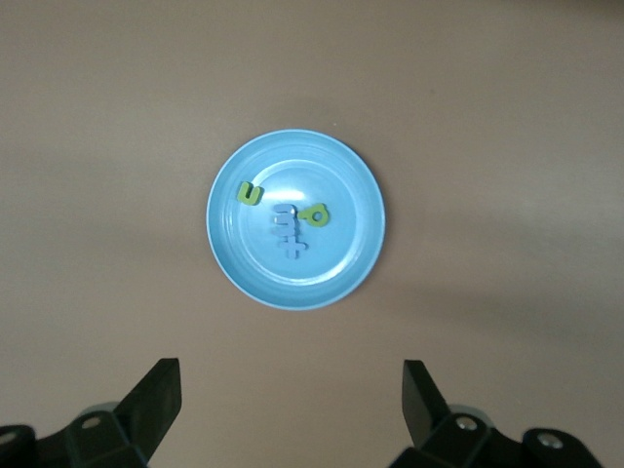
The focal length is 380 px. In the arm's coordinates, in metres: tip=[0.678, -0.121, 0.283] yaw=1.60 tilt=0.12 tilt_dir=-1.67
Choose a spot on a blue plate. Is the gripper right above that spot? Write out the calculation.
Blue plate: pixel (341, 179)
Spot straight below the gripper: (335, 275)
Error right in the image ≈ 0.008 m
Error up in the image ≈ 0.108 m
Image right, in the arm's axes = (cos(yaw), sin(yaw)) = (cos(1.60), sin(1.60)) = (-0.029, 1.000)
Image up, in the arm's axes = (-sin(yaw), cos(yaw)) = (-1.000, -0.029)
Move = error right × image right + error up × image up = 0.008 × (-0.029, 1.000) + 0.108 × (-1.000, -0.029) = (-0.108, 0.005) m
Target = tip + move = (0.678, -0.121) + (-0.108, 0.005) = (0.570, -0.116) m
Length of the move = √((-0.108)² + 0.005²) = 0.108 m
Lined up (within 0.02 m)? 0.108 ≥ 0.02, so no
